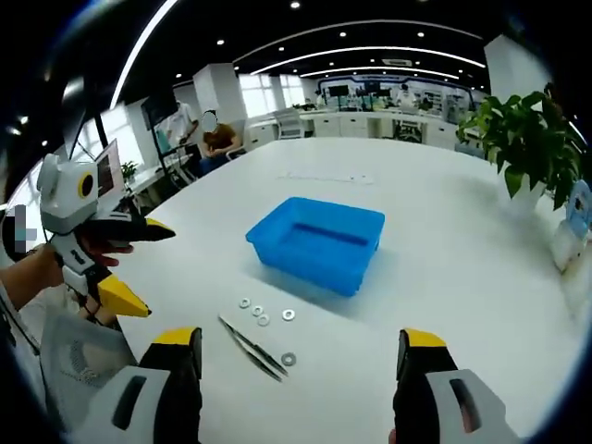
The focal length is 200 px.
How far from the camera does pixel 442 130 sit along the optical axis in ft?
4.445

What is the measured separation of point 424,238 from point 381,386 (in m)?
0.239

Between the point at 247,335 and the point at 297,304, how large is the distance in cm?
7.3

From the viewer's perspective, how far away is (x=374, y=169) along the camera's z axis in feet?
1.715

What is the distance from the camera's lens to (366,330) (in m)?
0.188

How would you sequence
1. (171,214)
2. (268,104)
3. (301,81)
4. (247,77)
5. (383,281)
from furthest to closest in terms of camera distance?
1. (301,81)
2. (268,104)
3. (247,77)
4. (171,214)
5. (383,281)

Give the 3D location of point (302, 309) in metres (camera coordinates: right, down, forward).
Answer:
(0.005, 0.091, 0.225)

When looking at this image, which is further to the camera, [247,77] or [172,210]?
[247,77]

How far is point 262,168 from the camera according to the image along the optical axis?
67.2 centimetres

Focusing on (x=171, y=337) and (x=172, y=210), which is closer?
(x=171, y=337)

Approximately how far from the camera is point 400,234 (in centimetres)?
29.6

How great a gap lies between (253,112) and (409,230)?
4.660 m

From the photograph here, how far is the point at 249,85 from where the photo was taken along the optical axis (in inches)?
136.47

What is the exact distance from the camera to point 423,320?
17.7 centimetres

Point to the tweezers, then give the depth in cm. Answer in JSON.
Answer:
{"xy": [254, 347], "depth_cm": 19.1}

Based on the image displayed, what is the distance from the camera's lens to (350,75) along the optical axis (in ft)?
12.890

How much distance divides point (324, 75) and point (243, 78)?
251.3cm

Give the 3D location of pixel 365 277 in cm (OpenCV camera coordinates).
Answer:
(9.0, 5.7, 24.6)
